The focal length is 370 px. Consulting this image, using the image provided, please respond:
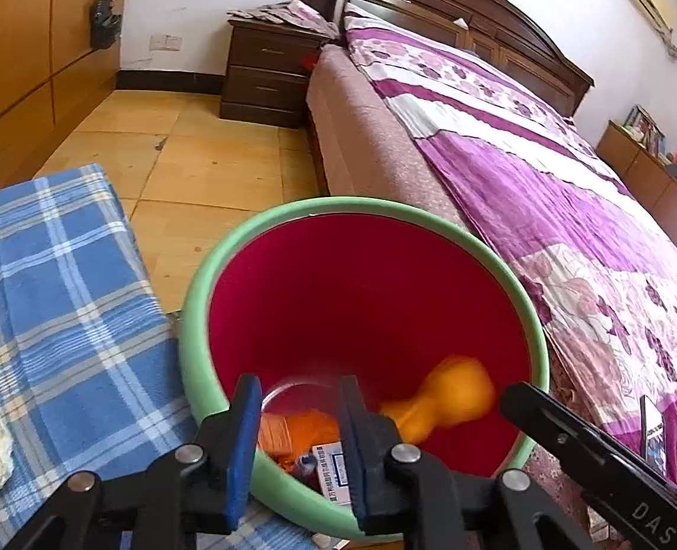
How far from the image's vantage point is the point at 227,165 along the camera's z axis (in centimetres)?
134.0

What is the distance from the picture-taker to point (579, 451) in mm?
108

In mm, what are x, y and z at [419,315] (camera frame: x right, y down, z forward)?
(77, 38, 339)

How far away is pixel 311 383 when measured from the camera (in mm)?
419

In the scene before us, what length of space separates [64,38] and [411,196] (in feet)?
4.48

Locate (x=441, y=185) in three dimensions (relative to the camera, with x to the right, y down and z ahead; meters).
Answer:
(0.203, -0.175, 0.682)

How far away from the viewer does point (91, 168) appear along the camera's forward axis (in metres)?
0.28

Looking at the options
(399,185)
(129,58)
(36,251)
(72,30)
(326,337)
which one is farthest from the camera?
(129,58)

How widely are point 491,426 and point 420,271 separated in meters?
0.15

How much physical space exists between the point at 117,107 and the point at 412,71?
142.4 centimetres

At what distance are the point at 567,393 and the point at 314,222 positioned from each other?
14.12 inches

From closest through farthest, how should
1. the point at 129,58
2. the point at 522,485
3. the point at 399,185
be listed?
the point at 522,485 < the point at 399,185 < the point at 129,58

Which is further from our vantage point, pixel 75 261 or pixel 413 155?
pixel 413 155

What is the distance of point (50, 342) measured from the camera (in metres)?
0.16

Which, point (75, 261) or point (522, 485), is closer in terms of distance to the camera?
point (522, 485)

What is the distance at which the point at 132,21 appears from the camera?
4.478ft

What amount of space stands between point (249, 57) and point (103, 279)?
62.04 inches

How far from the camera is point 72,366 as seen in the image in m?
0.16

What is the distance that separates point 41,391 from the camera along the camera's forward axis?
0.458 feet

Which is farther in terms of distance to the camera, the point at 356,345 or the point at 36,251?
the point at 356,345

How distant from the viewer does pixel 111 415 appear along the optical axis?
14.9 centimetres

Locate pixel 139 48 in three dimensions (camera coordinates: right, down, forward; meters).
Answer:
(-1.045, -1.265, 1.492)

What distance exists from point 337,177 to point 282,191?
335 mm
